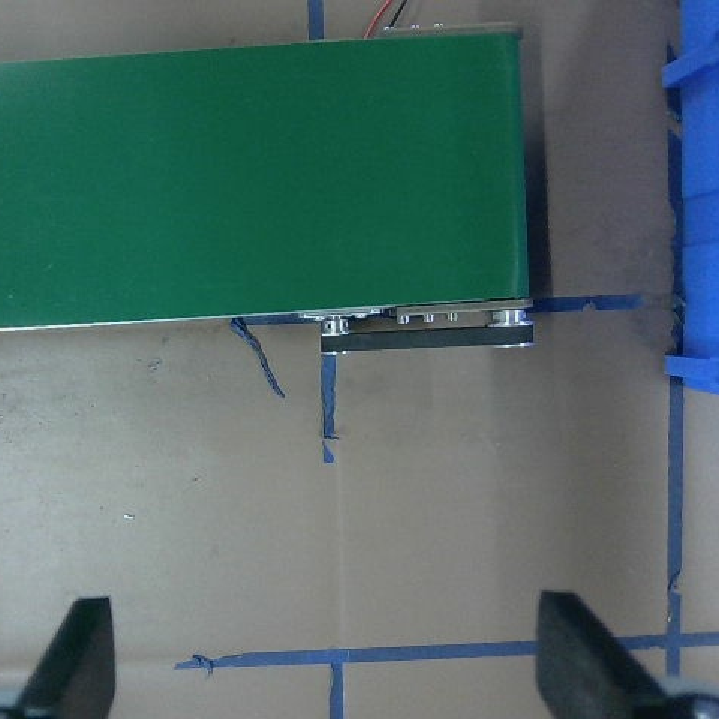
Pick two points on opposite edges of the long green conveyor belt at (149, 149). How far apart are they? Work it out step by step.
Real span ≈ 14.8 cm
Opposite edges: (144, 55), (160, 318)
Apparent span = √((160 - 144)² + (318 - 55)²) = 263 px
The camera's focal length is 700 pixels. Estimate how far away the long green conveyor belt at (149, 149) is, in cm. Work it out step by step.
Depth = focal length · real span / apparent span = 700 · 14.8 / 263 = 39.4 cm
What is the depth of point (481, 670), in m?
0.491
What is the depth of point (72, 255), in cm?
39.7
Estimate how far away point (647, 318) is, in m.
0.473
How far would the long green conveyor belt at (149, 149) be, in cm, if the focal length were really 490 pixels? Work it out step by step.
Depth = focal length · real span / apparent span = 490 · 14.8 / 263 = 27.6 cm
